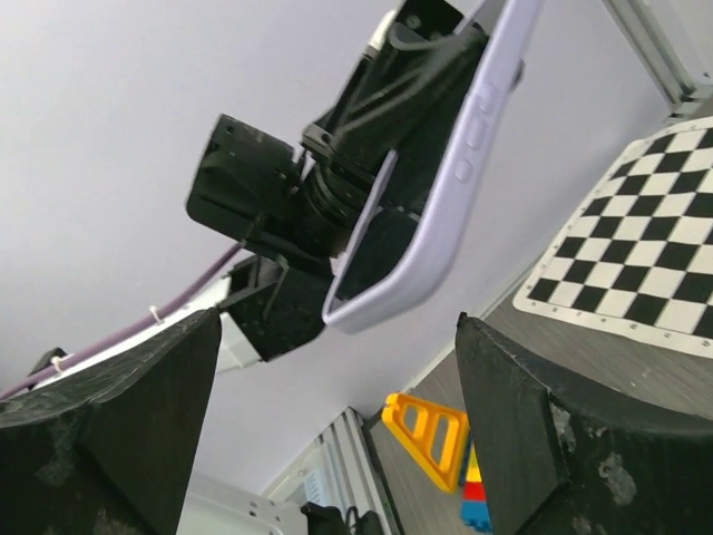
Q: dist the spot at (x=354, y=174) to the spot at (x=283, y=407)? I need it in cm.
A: Approximately 65.6 cm
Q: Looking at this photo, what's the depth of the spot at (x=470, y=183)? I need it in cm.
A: Approximately 12.9 cm
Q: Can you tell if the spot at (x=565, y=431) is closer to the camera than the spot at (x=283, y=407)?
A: Yes
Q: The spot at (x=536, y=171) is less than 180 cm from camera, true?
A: Yes
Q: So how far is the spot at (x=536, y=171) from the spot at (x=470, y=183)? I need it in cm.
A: Approximately 67.9 cm
